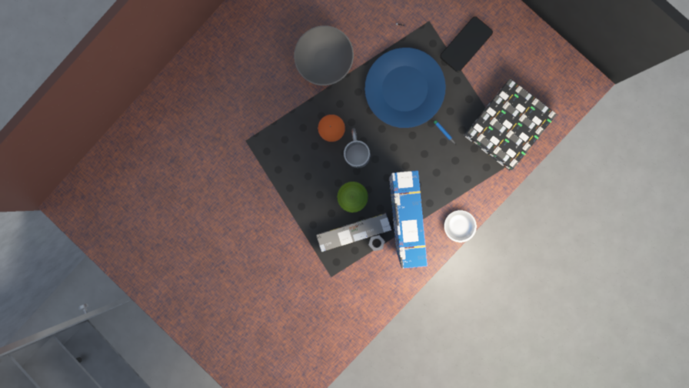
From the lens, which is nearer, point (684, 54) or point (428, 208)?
point (428, 208)

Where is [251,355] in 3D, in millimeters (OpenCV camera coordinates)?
(-256, 441, 1487)

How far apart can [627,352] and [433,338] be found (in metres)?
0.760

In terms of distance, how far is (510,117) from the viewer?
1398 millimetres

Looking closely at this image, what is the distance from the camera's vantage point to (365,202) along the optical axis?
1416mm

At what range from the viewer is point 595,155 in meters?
2.147

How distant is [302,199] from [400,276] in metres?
0.336

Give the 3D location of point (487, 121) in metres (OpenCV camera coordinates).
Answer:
(0.370, -0.188, 1.402)

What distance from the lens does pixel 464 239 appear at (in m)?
1.434

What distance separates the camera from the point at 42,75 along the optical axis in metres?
2.291

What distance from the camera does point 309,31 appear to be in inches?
56.20

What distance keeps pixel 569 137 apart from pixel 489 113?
0.913m

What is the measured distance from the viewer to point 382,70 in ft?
4.777

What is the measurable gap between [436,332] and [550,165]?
808 millimetres

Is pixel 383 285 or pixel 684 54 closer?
pixel 383 285

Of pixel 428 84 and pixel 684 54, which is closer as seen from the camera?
pixel 428 84

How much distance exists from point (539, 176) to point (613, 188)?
0.289m

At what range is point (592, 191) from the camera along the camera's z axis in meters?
2.147

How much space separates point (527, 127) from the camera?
4.578 ft

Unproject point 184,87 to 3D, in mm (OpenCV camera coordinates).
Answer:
(-443, -294, 1501)

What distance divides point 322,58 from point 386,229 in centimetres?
49.1
